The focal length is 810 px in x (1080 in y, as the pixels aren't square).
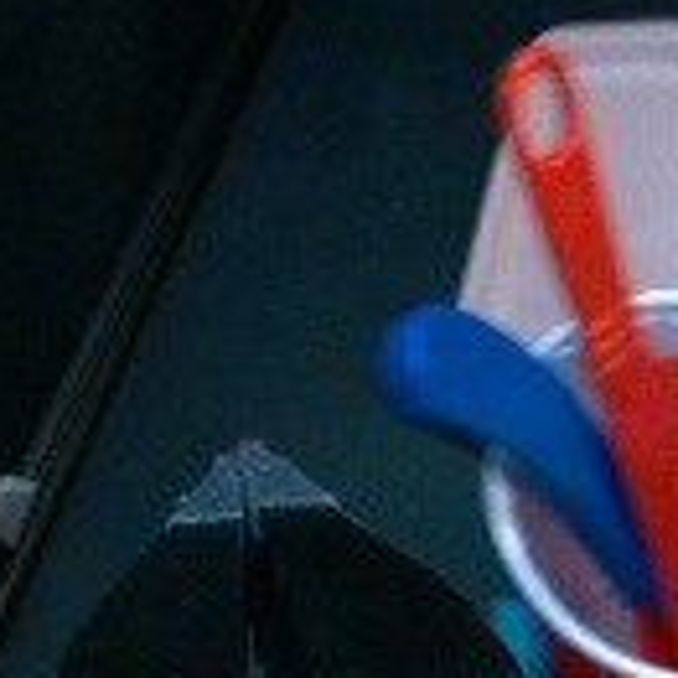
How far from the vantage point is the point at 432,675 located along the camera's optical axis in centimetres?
7.9

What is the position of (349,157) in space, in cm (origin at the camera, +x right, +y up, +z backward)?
(0.5, 8.1, -48.9)

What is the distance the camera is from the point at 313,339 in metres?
0.43

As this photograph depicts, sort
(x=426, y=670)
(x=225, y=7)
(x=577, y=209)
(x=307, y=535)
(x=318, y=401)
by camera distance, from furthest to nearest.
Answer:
(x=225, y=7) > (x=318, y=401) > (x=577, y=209) > (x=307, y=535) > (x=426, y=670)

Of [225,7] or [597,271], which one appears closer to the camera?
[597,271]

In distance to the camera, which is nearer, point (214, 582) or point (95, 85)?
point (214, 582)

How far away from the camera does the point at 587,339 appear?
9.50 inches

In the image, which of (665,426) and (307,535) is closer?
(307,535)

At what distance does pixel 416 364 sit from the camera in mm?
206

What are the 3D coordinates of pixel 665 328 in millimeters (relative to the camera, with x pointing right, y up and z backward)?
(99, 2, -263)

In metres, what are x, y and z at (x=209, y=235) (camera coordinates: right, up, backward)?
(-0.079, 0.047, -0.487)

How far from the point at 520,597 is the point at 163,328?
0.746ft

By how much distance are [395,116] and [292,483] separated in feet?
1.29

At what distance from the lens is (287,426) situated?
0.41 m

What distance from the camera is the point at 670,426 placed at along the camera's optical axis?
0.834 feet

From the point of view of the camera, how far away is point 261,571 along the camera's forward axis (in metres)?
0.11

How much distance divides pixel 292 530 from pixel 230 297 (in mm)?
356

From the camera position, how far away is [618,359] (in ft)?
0.80

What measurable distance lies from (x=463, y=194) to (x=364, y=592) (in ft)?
1.24

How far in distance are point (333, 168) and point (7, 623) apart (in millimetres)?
267

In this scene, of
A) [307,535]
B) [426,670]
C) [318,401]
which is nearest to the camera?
[426,670]

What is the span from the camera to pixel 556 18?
509 millimetres

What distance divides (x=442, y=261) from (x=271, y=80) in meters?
0.18
